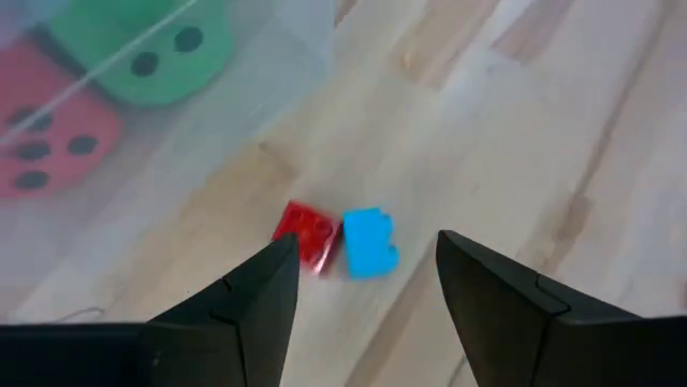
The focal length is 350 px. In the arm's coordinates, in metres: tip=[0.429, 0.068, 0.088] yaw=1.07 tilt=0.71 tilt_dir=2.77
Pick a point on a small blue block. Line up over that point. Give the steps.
Small blue block: pixel (367, 244)
Where the gripper would land: (376, 275)
Gap right in the picture ≈ -0.005 m
Gap up in the picture ≈ 0.015 m
Picture right, in the arm's axes = (cos(yaw), sin(yaw)) = (cos(1.07), sin(1.07)) = (0.480, 0.877)
Picture up, in the arm's axes = (-sin(yaw), cos(yaw)) = (-0.877, 0.480)
Move = gap right × picture right + gap up × picture up = -0.005 × (0.480, 0.877) + 0.015 × (-0.877, 0.480) = (-0.016, 0.003) m
New position = tip + move = (0.429, 0.068) + (-0.016, 0.003) = (0.413, 0.071) m
Length of the move = √((-0.016)² + 0.003²) = 0.016 m
Lined up before moving (within 0.02 m)? 0.016 < 0.02, so yes
